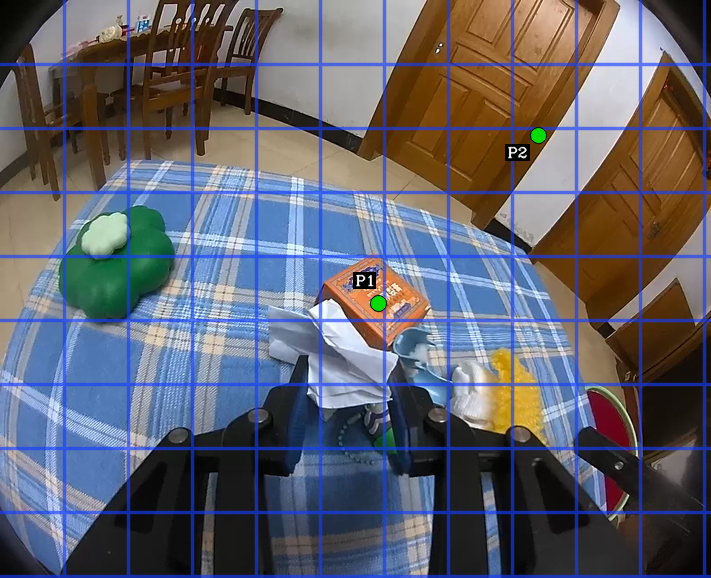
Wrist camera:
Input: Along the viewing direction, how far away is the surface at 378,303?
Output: 14.2 centimetres.
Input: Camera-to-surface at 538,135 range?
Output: 107.9 centimetres, roughly.
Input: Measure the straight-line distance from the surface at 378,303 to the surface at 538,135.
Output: About 166.4 centimetres apart.
